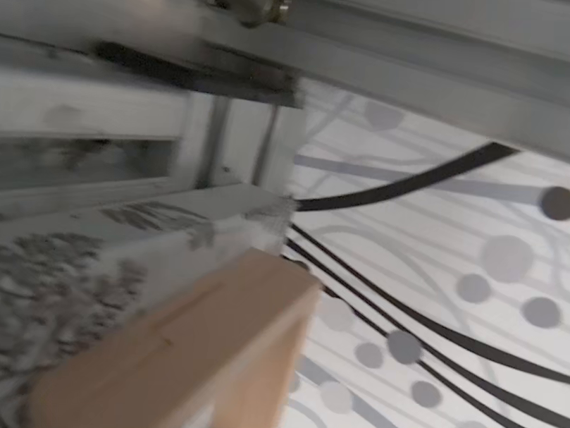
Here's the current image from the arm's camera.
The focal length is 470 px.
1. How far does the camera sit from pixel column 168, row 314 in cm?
9.3 centimeters
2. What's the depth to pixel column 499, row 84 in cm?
12.7 centimeters
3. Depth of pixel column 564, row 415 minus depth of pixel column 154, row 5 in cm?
2.6 centimeters
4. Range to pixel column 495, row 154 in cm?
15.6 centimeters
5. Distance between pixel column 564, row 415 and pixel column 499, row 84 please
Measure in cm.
10.2 centimeters
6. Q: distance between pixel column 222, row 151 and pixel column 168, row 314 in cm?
5.2 centimeters
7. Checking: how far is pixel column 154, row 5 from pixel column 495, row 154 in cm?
10.9 centimeters
